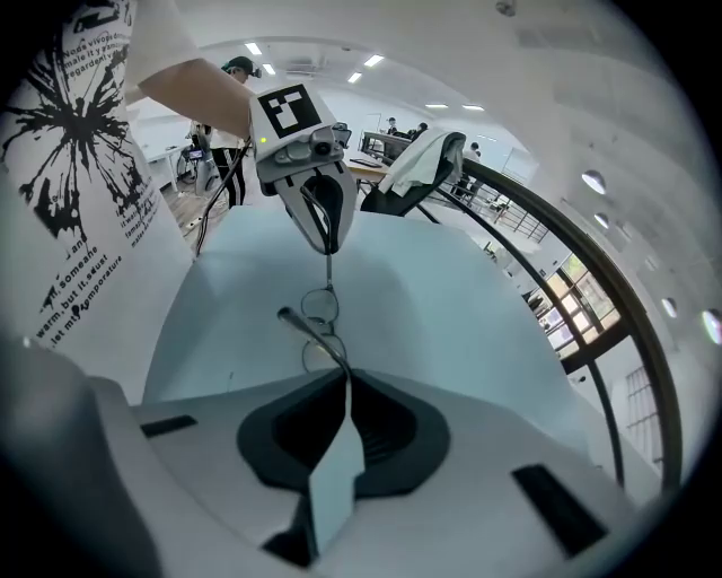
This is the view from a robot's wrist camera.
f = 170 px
- the point at column 445, row 143 minus the point at column 419, row 278 depth: 8.2 in
- the point at column 245, row 224 depth value: 13.0 in
- the lenses near column 318, row 306 depth (from camera): 9.3 in
- deeper of the point at column 378, row 184 and the point at column 507, row 330: the point at column 378, row 184
